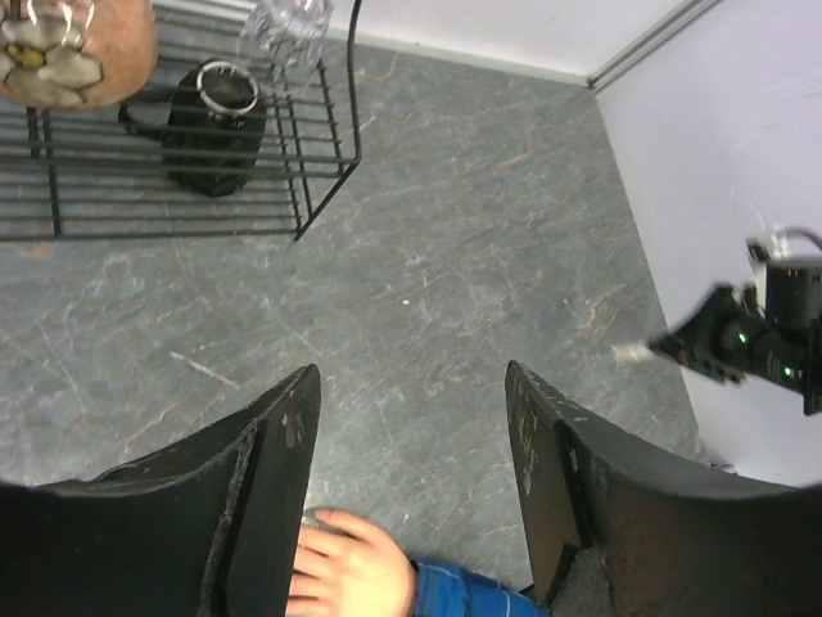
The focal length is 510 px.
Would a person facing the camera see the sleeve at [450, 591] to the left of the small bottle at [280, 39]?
yes
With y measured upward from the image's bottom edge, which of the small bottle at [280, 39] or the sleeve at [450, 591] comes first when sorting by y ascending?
the sleeve
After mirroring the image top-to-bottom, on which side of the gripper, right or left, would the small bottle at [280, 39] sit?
left
